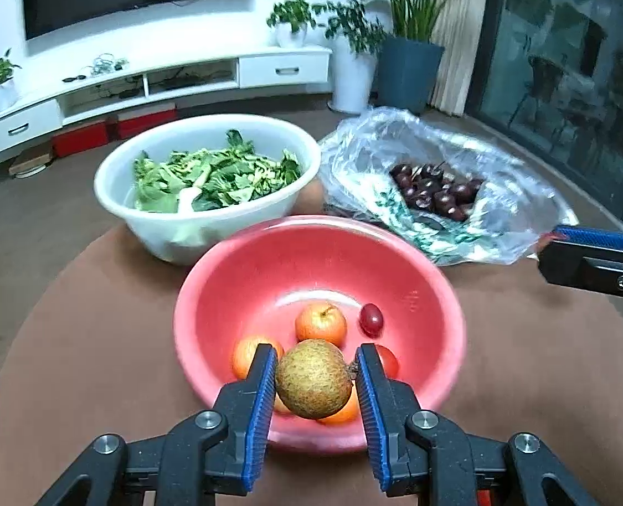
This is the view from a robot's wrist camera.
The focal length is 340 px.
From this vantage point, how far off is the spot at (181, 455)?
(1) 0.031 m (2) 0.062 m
(2) 0.062 m
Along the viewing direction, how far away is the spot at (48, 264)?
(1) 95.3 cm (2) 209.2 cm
(1) 95.3 cm
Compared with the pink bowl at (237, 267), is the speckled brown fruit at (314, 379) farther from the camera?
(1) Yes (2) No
(2) No
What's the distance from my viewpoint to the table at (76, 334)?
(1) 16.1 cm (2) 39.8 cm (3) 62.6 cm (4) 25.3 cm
(4) 25.3 cm
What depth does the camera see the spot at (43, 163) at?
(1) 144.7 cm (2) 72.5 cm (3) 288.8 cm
(1) 144.7 cm
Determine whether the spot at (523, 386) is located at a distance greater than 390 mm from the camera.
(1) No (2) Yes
(1) No
